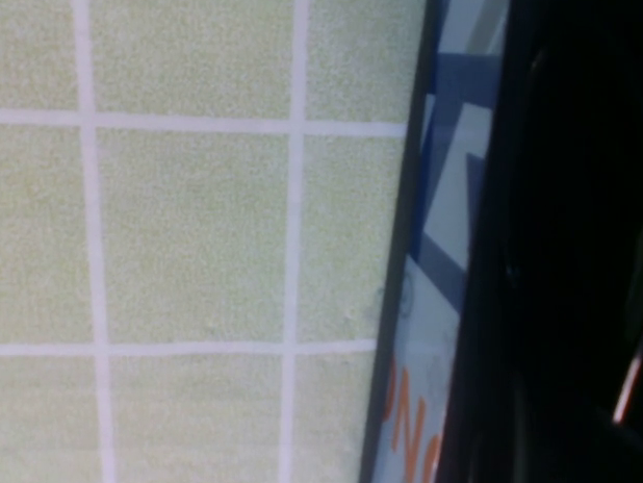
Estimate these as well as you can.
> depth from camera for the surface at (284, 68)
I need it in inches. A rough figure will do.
roughly 5 in
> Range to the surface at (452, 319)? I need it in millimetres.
roughly 105 mm
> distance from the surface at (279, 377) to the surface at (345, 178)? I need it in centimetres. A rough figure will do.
roughly 5 cm
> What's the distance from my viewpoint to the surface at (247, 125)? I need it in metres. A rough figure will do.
roughly 0.12 m
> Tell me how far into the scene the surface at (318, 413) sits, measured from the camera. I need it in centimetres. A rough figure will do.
roughly 14 cm
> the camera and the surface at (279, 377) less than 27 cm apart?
yes
